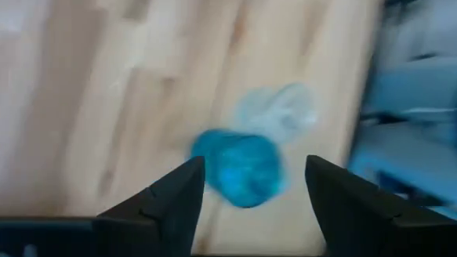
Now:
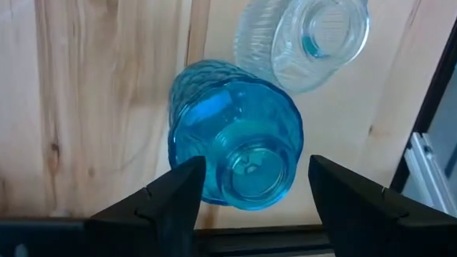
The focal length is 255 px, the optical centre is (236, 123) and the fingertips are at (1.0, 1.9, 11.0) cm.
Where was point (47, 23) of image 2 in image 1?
[131, 95]
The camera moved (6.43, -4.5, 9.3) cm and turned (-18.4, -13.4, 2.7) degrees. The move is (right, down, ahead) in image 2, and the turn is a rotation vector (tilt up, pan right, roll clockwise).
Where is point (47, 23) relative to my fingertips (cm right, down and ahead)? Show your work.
In image 1: (131, 95)
Lens distortion: small
Without the rotation = (131, 95) rotated by (18.4, 13.4, -2.7) degrees = (187, 15)
Parallax in x = 187 - 47 = 140 px
Pixels from centre = 187 - 236 = -49 px
Depth = (focal length × move right - pixels from centre × move ahead) / parallax = (255 × 6.43 - (-49) × 9.3) / 140 = (1639.65 - (-455.7)) / 140 = 2095.35 / 140 = 15.0 cm
Right of the camera ≈ -11.3 cm
Down from the camera ≈ -6.0 cm
Offset = (right, down, depth) - fingertips = (-11.3, -6.0, 15.0) - (1.0, 1.9, 11.0) = (-12.3, -7.9, 4.0) cm
Between the fingers? no
